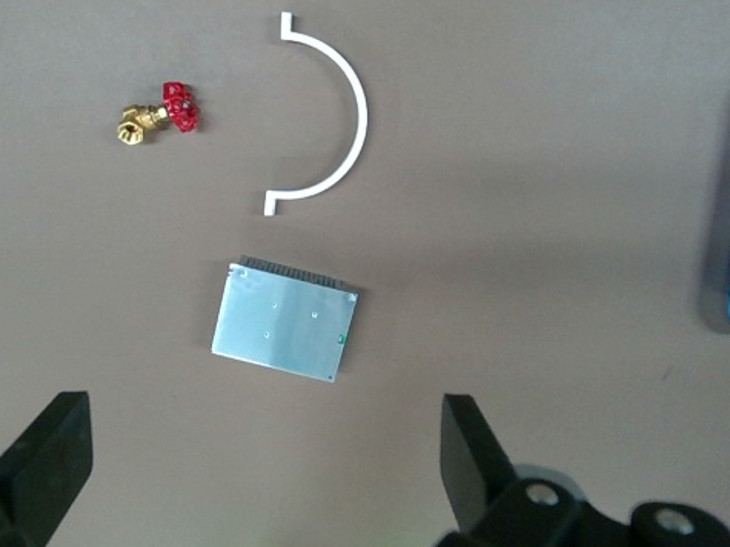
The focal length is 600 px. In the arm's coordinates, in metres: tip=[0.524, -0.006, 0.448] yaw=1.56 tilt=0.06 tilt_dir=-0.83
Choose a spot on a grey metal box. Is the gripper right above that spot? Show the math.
Grey metal box: at (285, 321)
Spot straight below the gripper: (314, 204)
Gap right in the picture ≈ -0.031 m
Gap up in the picture ≈ -0.114 m
Picture right, in the arm's axes = (cos(yaw), sin(yaw)) = (cos(1.56), sin(1.56)) = (0.011, 1.000)
Picture up, in the arm's axes = (-sin(yaw), cos(yaw)) = (-1.000, 0.011)
Move = gap right × picture right + gap up × picture up = -0.031 × (0.011, 1.000) + (-0.114) × (-1.000, 0.011) = (0.114, -0.032) m
New position = tip + move = (0.524, -0.006) + (0.114, -0.032) = (0.638, -0.038) m
Length of the move = √(0.114² + (-0.032)²) = 0.118 m
Lined up (within 0.02 m)? 0.118 ≥ 0.02, so no
